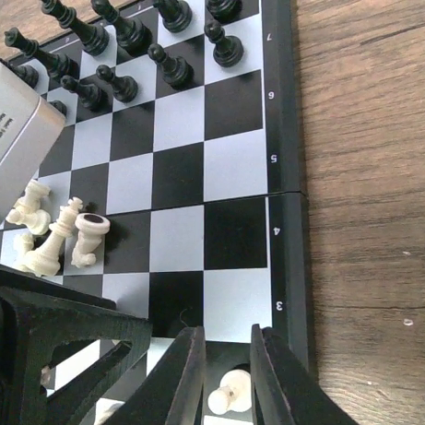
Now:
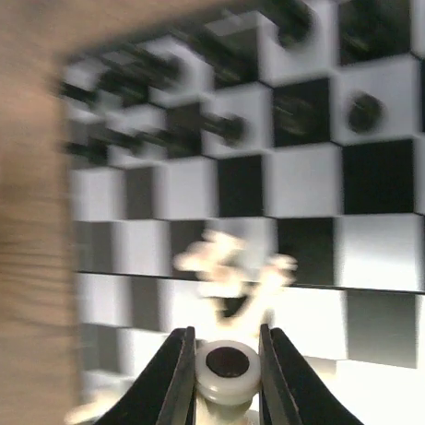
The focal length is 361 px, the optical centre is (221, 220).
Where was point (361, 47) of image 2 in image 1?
[127, 47]
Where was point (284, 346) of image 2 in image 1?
on the gripper
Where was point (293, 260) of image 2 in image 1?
[83, 200]
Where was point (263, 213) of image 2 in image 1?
[70, 168]
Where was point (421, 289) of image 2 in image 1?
[154, 206]
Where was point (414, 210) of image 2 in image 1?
[153, 149]
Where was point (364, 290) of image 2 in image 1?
[122, 214]
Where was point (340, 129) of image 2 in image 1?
[115, 102]
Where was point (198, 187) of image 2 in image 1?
hidden
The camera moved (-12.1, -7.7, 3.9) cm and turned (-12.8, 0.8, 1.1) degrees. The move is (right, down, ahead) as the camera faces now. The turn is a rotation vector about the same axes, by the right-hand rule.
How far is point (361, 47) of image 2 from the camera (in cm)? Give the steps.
Same point in image 1: (127, 47)
Lens distortion: small
Without the rotation = (127, 47) rotated by (12.8, -0.8, -1.1) degrees = (102, -65)
Disparity in x = 102 − 361 = -259 px
Pixels from centre = 102 − 221 = -119 px
Depth = (focal length × move right − pixels from centre × move ahead) / disparity = (361 × (-12.1) − (-119) × 3.9) / (-259) = (-4368.1 − (-464.1)) / (-259) = -3904 / (-259) = 15.1 cm
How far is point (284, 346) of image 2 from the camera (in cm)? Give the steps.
Same point in image 1: it moves with the camera, so can't triangulate
Depth by eye ≈ 7.9 cm
